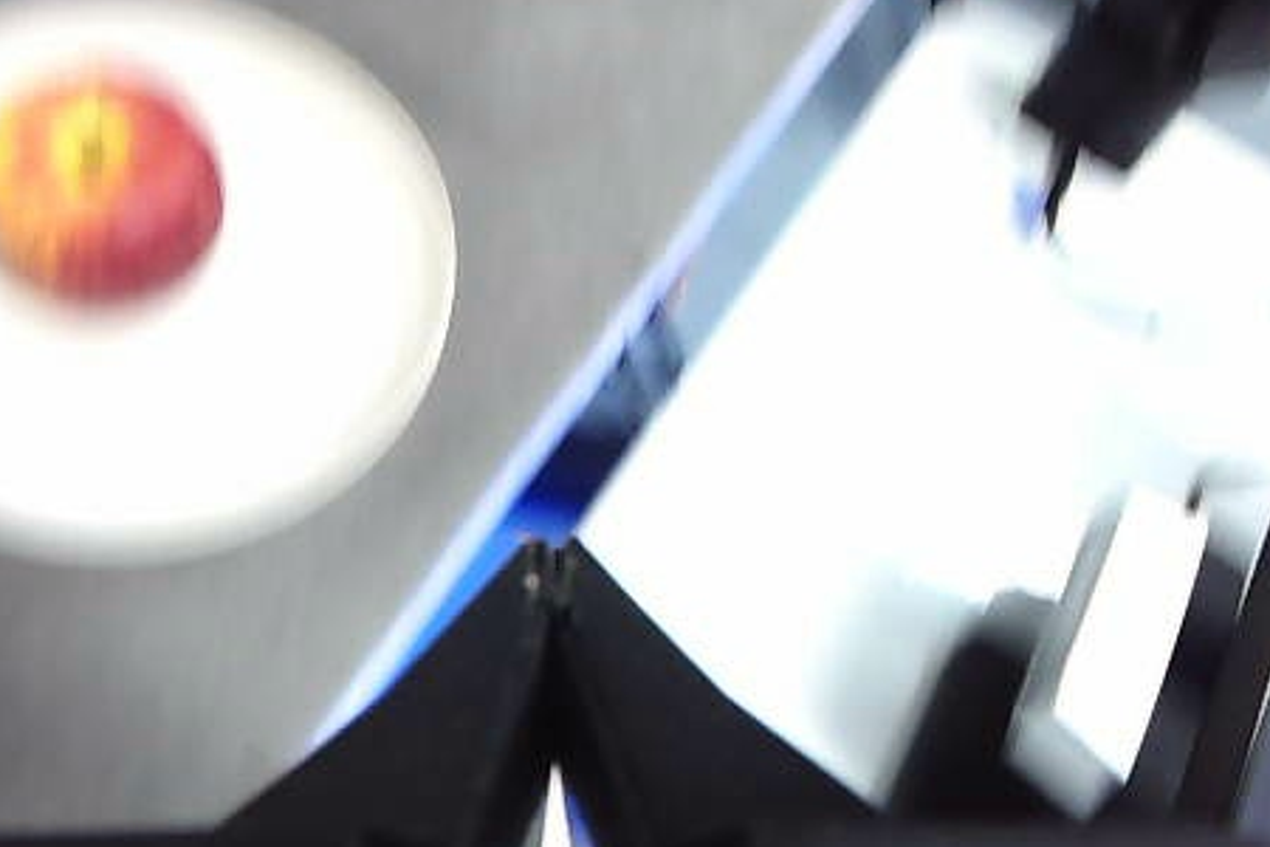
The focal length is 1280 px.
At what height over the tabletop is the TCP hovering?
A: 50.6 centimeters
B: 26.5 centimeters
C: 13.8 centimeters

B

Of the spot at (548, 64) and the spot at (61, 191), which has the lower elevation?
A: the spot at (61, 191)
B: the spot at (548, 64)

B

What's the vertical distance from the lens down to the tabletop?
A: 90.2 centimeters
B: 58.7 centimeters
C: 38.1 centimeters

C

